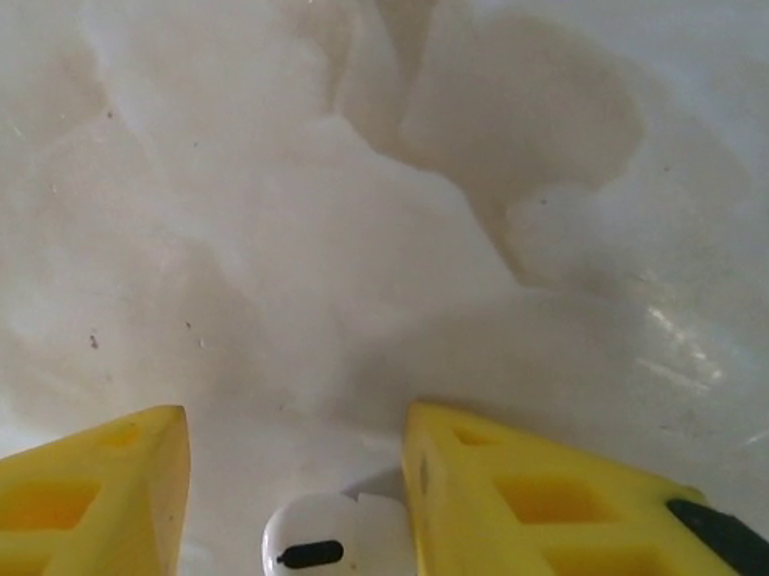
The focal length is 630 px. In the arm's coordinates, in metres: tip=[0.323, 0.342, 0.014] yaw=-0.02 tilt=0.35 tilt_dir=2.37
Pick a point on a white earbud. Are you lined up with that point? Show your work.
White earbud: pixel (322, 548)
Going straight down, the gripper lands at: (304, 422)
Error right in the image ≈ 0.005 m
Error up in the image ≈ -0.013 m
Image right, in the arm's axes = (cos(yaw), sin(yaw)) = (cos(-0.02), sin(-0.02)) = (1.000, -0.020)
Image up, in the arm's axes = (-sin(yaw), cos(yaw)) = (0.020, 1.000)
Move = error right × image right + error up × image up = 0.005 × (1.000, -0.020) + (-0.013) × (0.020, 1.000) = (0.005, -0.013) m
New position = tip + move = (0.323, 0.342) + (0.005, -0.013) = (0.328, 0.329) m
Length of the move = √(0.005² + (-0.013)²) = 0.014 m
Lined up (within 0.02 m)? 0.014 < 0.02, so yes
